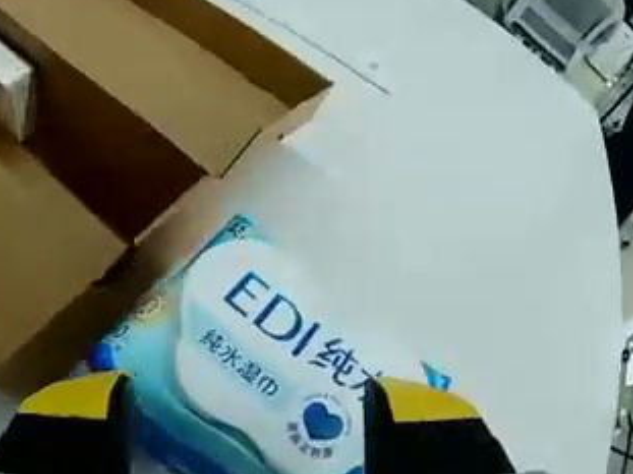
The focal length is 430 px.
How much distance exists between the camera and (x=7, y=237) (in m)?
0.239

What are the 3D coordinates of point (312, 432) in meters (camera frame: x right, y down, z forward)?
(0.001, 0.071, 0.146)

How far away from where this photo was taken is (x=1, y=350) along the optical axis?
20.5 cm

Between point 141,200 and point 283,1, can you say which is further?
point 283,1

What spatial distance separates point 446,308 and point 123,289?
27.2 centimetres

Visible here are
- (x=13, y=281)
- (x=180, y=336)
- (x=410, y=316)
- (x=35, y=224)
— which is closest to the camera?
(x=180, y=336)

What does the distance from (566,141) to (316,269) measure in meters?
0.622

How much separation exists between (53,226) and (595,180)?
818mm

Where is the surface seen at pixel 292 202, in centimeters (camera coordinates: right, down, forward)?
(-2.0, -2.9, 35.9)

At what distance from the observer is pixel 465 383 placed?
0.337 m

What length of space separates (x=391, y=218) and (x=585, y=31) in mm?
2309

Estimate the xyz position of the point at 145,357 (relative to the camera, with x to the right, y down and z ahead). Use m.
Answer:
(-0.060, 0.045, 0.144)

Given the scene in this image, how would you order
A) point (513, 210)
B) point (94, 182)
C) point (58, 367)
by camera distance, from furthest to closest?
point (513, 210) > point (94, 182) > point (58, 367)

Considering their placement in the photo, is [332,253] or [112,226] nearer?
[112,226]

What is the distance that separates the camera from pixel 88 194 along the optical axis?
28.2 centimetres

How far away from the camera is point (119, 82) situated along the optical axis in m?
0.246

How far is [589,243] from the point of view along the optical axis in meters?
0.543

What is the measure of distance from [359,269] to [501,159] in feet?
1.029

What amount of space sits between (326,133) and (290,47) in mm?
141

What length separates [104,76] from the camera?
0.790ft

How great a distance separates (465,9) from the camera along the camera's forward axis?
33.62 inches

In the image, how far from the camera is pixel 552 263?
47.5cm
